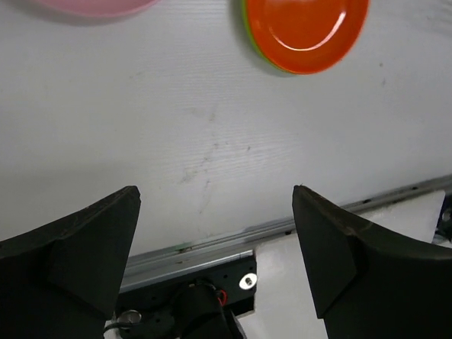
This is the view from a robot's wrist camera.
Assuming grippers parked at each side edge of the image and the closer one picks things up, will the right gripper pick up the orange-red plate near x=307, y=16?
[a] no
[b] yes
b
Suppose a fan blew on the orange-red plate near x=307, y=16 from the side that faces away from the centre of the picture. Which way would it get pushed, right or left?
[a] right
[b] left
b
